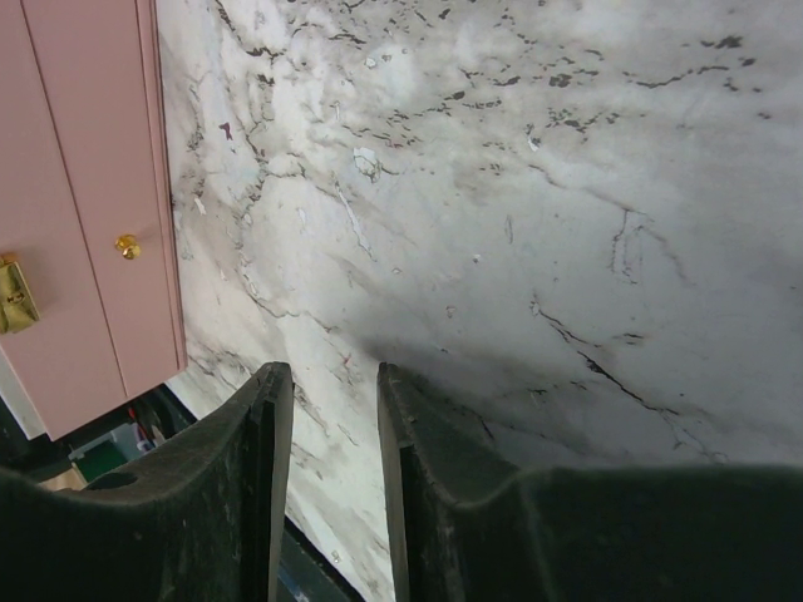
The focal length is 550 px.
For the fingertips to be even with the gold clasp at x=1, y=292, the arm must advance 45 mm.
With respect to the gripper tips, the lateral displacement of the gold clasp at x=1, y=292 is 120 mm to the left.
